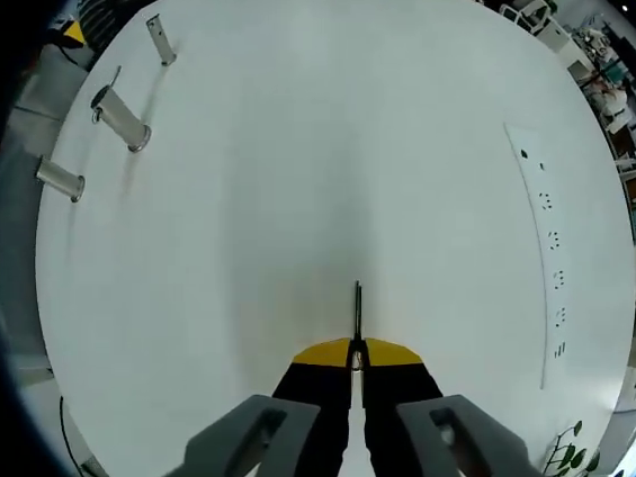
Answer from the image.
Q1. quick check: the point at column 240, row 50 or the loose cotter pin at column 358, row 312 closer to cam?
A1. Looks like the loose cotter pin at column 358, row 312.

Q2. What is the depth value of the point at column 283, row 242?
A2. Maybe 0.136 metres.

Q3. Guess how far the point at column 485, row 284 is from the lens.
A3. Depth: 0.138 metres.

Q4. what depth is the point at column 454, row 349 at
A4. Its depth is about 0.129 metres.

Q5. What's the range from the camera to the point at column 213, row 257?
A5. Depth: 0.133 metres.

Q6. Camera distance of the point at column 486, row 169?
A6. Its depth is about 0.153 metres.

